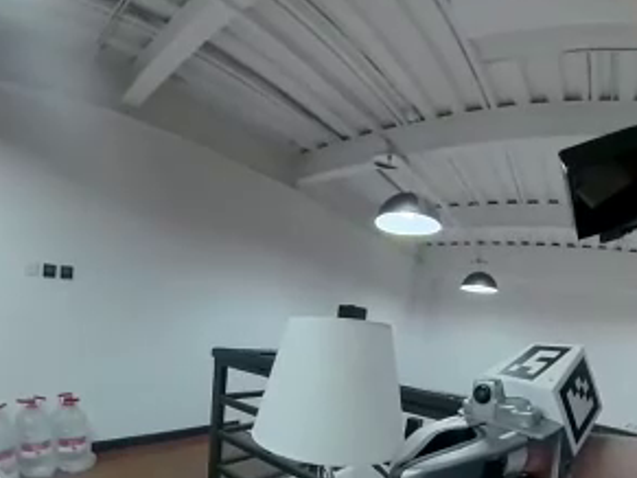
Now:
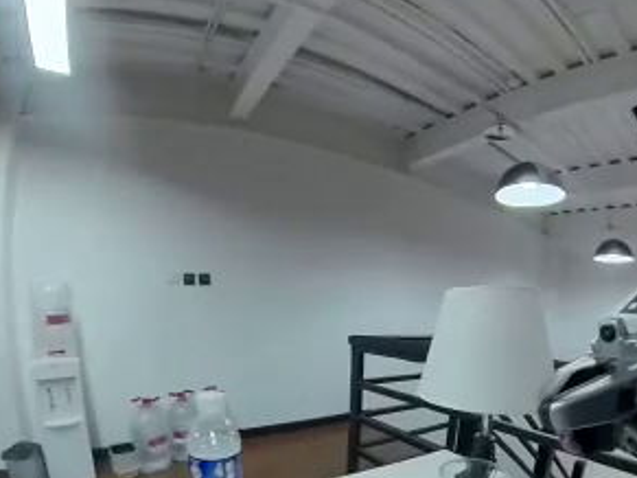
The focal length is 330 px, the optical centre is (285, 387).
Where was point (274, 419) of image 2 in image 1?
[132, 432]
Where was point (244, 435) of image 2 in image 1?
[99, 450]
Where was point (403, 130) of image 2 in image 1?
[298, 145]
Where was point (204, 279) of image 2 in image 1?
[66, 272]
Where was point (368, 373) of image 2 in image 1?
[230, 388]
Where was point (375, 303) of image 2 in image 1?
[244, 313]
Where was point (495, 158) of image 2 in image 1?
[380, 185]
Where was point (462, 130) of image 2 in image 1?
[354, 154]
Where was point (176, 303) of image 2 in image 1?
[34, 297]
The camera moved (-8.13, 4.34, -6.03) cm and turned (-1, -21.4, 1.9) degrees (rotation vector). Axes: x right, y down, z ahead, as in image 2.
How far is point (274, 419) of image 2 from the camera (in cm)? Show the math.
Match in image 1: (132, 432)
Lens distortion: too large to triangulate
Estimated depth ≈ 284.3 cm
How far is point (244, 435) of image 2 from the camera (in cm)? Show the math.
Match in image 1: (99, 450)
Lens distortion: too large to triangulate
Estimated depth ≈ 275.1 cm
